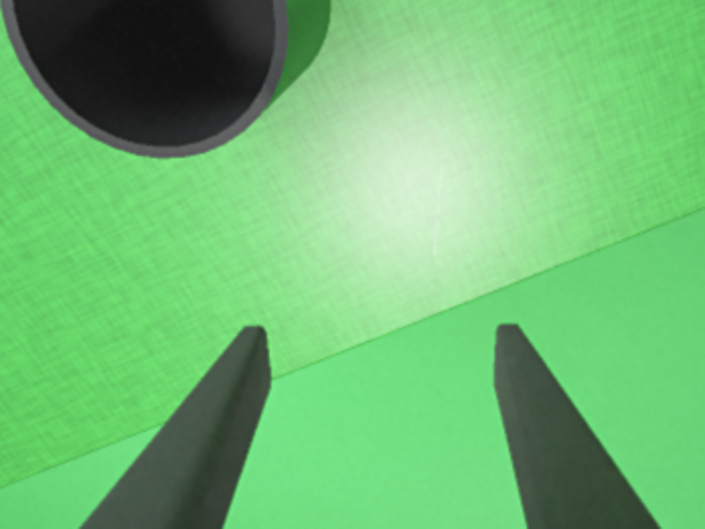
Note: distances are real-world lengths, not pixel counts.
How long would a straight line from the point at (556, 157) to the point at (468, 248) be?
~5.2 cm
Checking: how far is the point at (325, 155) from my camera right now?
~27.3 cm
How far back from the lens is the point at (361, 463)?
~145.7 cm
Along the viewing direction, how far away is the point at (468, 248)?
~28.4 cm
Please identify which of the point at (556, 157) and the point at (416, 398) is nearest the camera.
the point at (556, 157)
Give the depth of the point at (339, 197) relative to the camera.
~27.9 cm
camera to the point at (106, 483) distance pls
~152.9 cm
